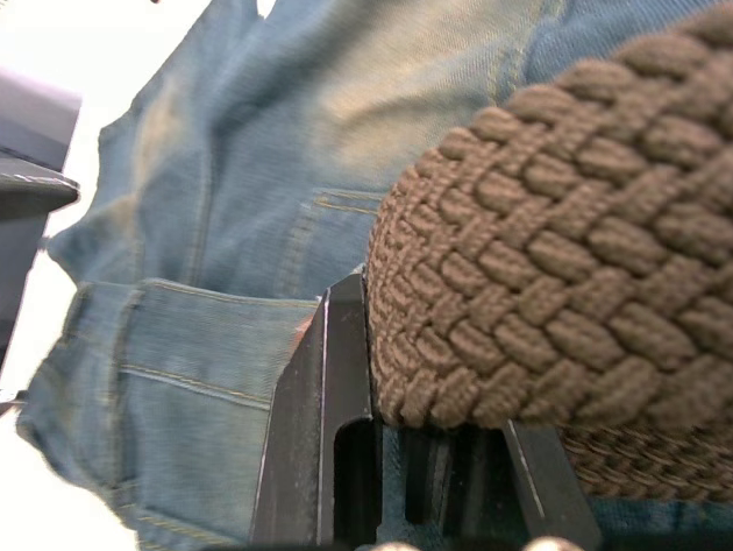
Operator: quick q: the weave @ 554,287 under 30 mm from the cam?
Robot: nope
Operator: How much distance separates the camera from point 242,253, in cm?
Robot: 20.5 cm
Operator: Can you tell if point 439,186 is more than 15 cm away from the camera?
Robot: nope
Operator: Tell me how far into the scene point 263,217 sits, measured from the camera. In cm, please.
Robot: 20.4 cm
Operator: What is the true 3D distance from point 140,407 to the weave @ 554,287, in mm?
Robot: 182 mm
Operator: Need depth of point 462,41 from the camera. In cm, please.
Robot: 16.0 cm
